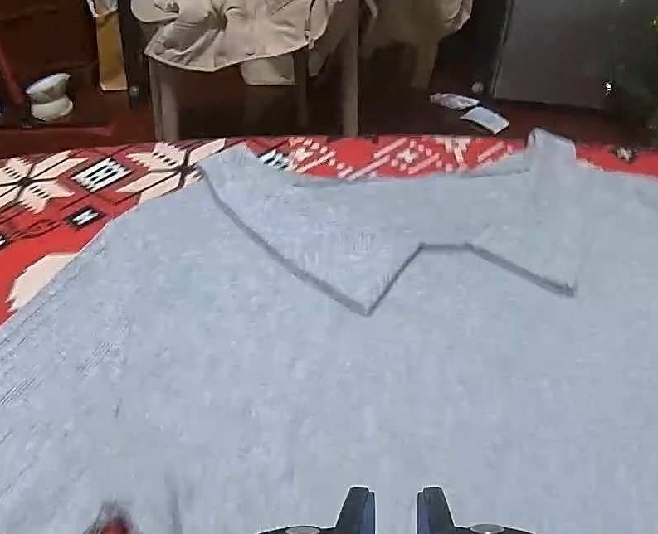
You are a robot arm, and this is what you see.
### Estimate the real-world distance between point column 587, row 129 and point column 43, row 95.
60.6 inches

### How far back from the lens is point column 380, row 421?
11.3 inches

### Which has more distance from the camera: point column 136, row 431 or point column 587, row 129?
Point column 587, row 129

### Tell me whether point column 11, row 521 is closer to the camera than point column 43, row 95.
Yes

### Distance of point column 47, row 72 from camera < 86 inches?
Yes

